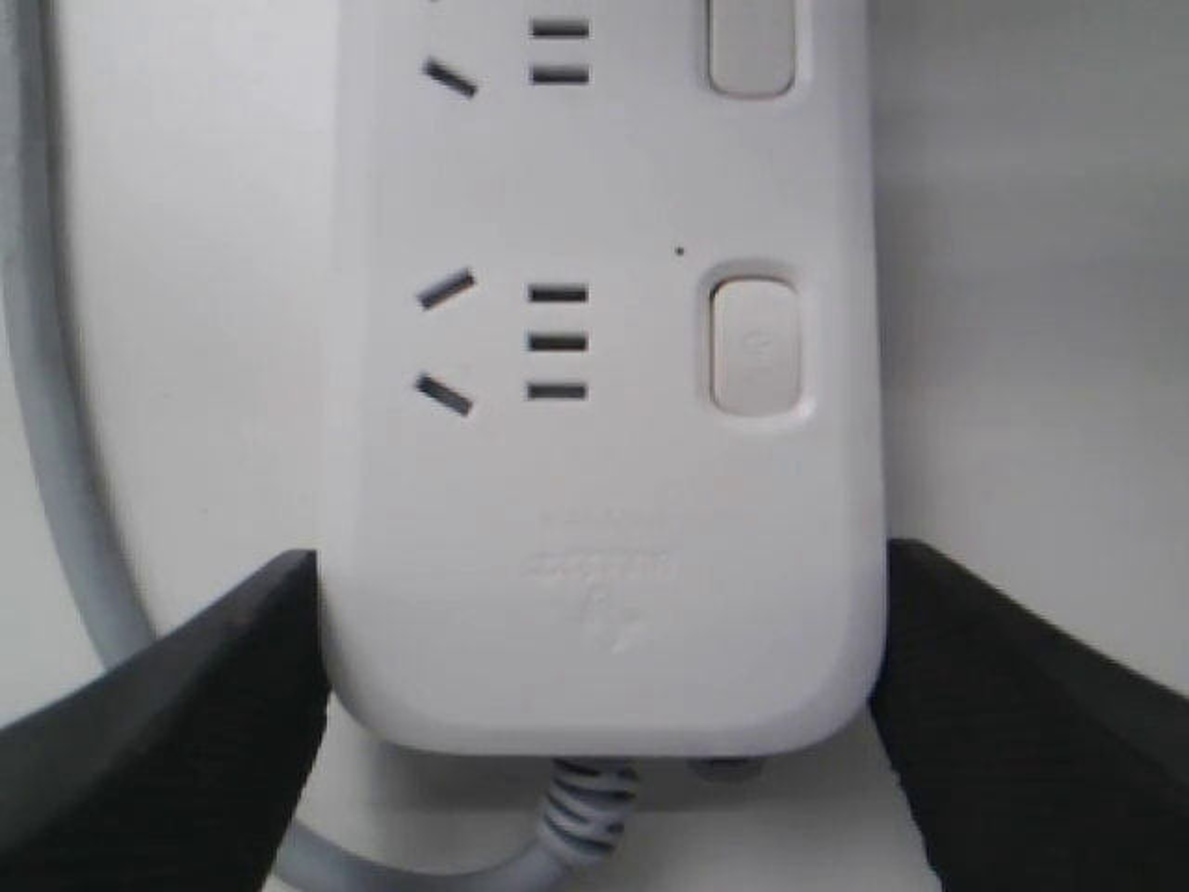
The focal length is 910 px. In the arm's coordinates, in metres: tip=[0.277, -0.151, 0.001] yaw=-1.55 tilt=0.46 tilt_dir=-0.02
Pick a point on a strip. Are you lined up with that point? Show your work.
Strip: pixel (595, 560)
Going straight down, the gripper lands at: (604, 648)
Gap right in the image ≈ -0.002 m
Gap up in the image ≈ 0.012 m
Image right, in the arm's axes = (cos(yaw), sin(yaw)) = (cos(-1.55), sin(-1.55)) = (0.021, -1.000)
Image up, in the arm's axes = (-sin(yaw), cos(yaw)) = (1.000, 0.021)
Move = gap right × image right + gap up × image up = -0.002 × (0.021, -1.000) + 0.012 × (1.000, 0.021) = (0.012, 0.002) m
Goal = tip + move = (0.277, -0.151) + (0.012, 0.002) = (0.289, -0.149) m
Length of the move = √(0.012² + 0.002²) = 0.012 m
Lined up (within 0.02 m)? 0.012 < 0.02, so yes
